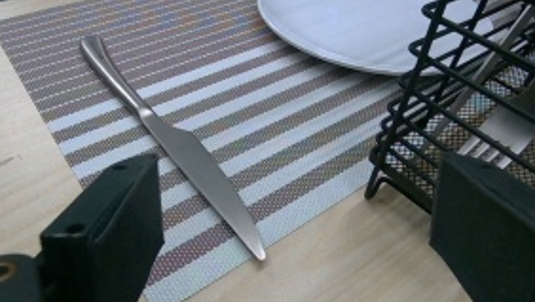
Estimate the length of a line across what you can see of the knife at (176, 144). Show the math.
True size ≈ 1.9 cm
Endpoints: (167, 153), (190, 133)
Size in pixels = √((190 − 167)² + (153 − 133)²) = 30 px
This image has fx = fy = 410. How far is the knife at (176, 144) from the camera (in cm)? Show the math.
Depth = focal length × true size ÷ size in pixels = 410 × 1.9 ÷ 30 = 26.0 cm
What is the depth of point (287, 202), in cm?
22.5
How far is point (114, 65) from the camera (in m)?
0.30
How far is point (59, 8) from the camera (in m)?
0.36
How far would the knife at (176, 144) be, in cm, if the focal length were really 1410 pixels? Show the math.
Depth = focal length × true size ÷ size in pixels = 1410 × 1.9 ÷ 30 = 89.3 cm
